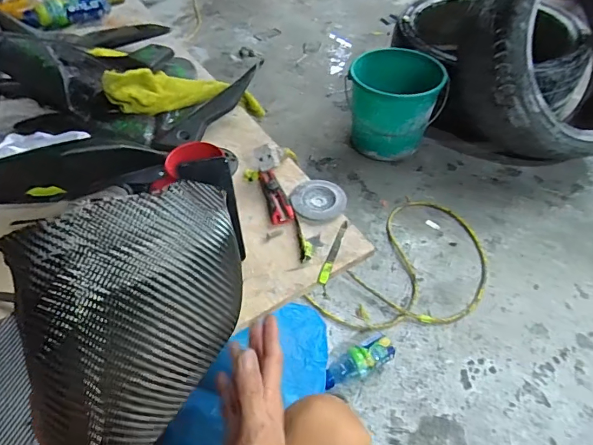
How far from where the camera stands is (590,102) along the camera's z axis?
1.373 m

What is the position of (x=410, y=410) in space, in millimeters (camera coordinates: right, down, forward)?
(236, 388, 878)

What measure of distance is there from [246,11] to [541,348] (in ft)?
6.332

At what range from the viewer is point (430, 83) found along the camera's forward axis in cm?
119.2

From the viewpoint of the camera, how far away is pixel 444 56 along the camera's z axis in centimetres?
133.9

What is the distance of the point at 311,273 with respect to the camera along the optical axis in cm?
65.0

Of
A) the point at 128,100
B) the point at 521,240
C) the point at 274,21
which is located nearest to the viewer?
the point at 128,100

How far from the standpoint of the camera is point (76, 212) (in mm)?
273

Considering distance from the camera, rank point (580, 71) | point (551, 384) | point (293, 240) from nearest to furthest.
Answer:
1. point (293, 240)
2. point (551, 384)
3. point (580, 71)

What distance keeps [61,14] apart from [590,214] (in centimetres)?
154.3

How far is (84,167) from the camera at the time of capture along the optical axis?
0.647m

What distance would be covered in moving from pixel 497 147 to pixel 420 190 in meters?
0.248

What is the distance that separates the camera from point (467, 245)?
114.0 centimetres

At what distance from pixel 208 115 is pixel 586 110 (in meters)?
1.259

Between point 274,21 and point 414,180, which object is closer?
point 414,180

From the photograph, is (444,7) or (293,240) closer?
(293,240)

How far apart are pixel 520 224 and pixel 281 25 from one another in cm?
143.9

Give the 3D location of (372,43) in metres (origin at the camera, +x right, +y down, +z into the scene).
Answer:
(0.338, -0.798, 1.891)

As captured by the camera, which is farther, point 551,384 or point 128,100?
point 551,384

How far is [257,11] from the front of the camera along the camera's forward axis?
2132 mm

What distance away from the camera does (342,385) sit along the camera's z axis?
2.952 ft

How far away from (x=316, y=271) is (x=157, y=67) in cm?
57.6

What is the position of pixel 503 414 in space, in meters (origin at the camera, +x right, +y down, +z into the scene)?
(0.422, 0.392, 0.867)
